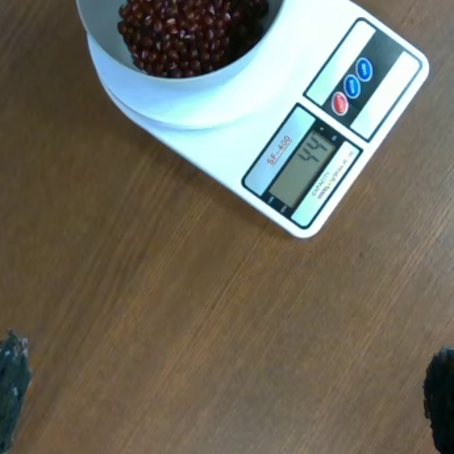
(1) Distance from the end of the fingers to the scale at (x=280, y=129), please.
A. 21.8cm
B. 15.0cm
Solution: A. 21.8cm
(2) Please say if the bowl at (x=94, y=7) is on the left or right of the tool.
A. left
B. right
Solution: A. left
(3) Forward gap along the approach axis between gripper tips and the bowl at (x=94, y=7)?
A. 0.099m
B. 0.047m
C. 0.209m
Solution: C. 0.209m
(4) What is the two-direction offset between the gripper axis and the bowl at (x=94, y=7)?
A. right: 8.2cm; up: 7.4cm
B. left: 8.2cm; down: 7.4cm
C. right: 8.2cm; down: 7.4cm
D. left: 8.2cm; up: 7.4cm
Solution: D. left: 8.2cm; up: 7.4cm
